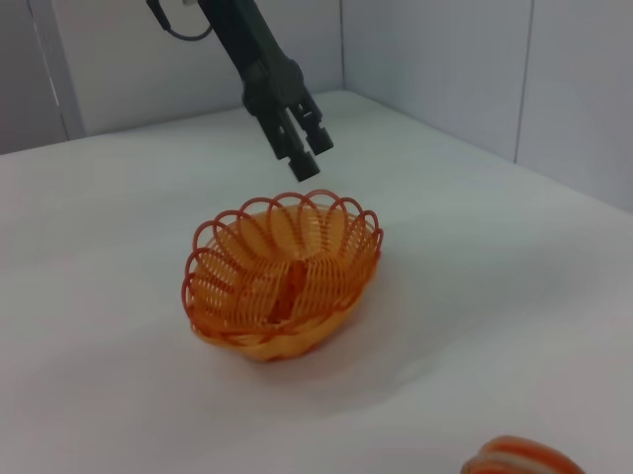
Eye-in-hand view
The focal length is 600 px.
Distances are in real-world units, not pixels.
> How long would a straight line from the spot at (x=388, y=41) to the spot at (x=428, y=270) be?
44.8 cm
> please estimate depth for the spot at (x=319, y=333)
36.2 cm
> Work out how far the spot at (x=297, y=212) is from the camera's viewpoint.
47.8 cm
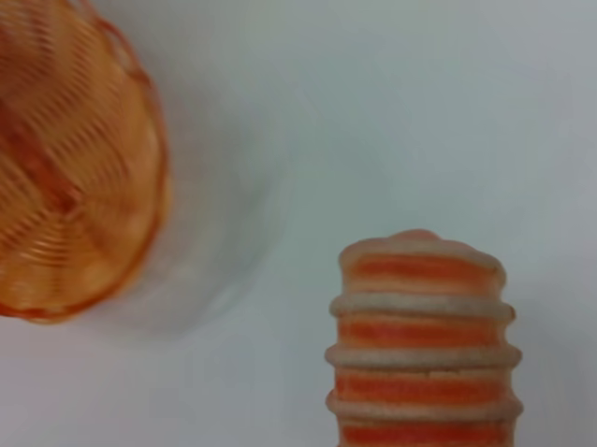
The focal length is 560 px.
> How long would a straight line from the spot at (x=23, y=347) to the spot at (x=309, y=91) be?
18.8 cm
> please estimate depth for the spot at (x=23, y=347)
26.8 cm
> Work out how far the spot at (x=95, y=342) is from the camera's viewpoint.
26.8 cm
